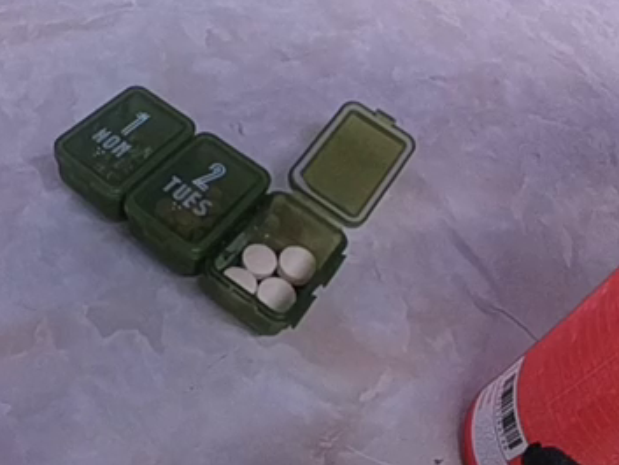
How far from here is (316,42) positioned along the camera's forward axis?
28.1cm

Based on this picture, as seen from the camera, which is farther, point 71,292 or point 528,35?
point 528,35

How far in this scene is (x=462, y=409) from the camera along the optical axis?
0.19 m

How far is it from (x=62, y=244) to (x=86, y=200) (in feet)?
0.05

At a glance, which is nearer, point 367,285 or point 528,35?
point 367,285

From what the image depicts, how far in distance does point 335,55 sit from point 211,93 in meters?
0.07

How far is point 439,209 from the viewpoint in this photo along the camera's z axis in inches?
9.29

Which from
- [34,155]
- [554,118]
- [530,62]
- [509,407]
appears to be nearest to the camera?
[509,407]

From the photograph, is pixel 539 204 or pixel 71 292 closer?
pixel 71 292

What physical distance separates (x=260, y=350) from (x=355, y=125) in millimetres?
81

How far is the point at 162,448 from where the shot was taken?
0.503 ft

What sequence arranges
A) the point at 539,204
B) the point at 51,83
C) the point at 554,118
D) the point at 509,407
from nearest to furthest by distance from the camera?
1. the point at 509,407
2. the point at 51,83
3. the point at 539,204
4. the point at 554,118

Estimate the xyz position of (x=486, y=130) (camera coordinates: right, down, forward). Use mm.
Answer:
(82, -46, 277)

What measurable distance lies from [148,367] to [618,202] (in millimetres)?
228

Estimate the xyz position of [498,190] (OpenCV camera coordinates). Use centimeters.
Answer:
(8.0, -1.7, 25.4)

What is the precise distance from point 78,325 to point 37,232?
1.38 inches

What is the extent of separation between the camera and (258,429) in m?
0.17

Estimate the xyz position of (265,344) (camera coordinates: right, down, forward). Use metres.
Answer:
(-0.013, 0.033, 0.181)

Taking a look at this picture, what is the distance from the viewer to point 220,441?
0.16 m

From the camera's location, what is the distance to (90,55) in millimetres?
235

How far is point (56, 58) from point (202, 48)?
63 mm

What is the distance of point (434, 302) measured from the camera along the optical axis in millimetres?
209

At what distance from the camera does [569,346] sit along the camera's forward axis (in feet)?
0.45
